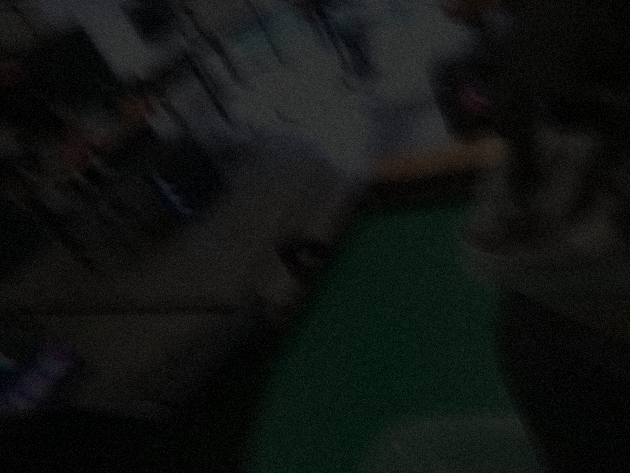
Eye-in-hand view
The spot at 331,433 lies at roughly 0.5 m from the camera.
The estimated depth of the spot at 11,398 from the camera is 2.3 m.
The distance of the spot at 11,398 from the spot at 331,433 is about 2.5 m.
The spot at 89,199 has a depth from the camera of 3.3 m.
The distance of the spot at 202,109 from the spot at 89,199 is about 1.4 m.
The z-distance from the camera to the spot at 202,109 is 4.3 m.
